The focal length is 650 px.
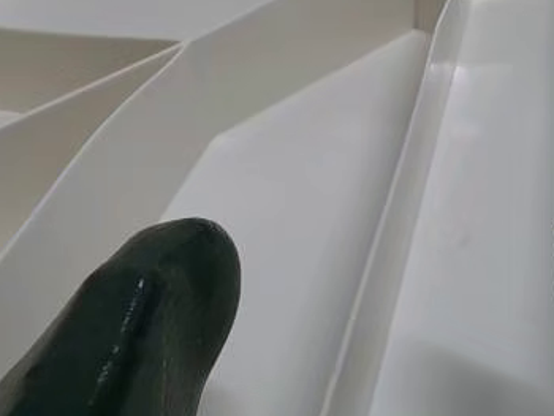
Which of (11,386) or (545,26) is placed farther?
(545,26)

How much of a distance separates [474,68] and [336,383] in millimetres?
134

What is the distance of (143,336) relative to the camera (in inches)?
2.65

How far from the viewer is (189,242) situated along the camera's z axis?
0.088m

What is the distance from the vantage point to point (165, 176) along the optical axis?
17.5 centimetres

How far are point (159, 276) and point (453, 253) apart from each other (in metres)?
0.094

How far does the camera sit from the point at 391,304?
0.460 ft

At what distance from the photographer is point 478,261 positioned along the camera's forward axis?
14.8 cm

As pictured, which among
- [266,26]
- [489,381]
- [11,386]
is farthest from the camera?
[266,26]

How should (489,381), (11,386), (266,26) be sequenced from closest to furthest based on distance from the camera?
(11,386)
(489,381)
(266,26)

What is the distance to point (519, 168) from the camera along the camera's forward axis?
16.9 centimetres

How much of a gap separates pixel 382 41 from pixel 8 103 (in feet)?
0.419

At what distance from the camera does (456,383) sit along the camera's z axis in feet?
0.405

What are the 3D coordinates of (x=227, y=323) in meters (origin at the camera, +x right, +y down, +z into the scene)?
(-0.007, 0.018, 0.099)

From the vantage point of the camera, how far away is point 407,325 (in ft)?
0.448

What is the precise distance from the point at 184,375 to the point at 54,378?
0.022 m

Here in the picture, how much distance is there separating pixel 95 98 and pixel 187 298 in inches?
3.74

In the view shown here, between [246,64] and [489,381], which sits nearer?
[489,381]

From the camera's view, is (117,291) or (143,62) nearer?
(117,291)

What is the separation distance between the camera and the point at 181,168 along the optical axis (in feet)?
0.604

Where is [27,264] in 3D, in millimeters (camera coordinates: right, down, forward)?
(-48, 11, 130)

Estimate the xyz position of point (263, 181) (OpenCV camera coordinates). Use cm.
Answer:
(-0.3, -0.8, 18.3)
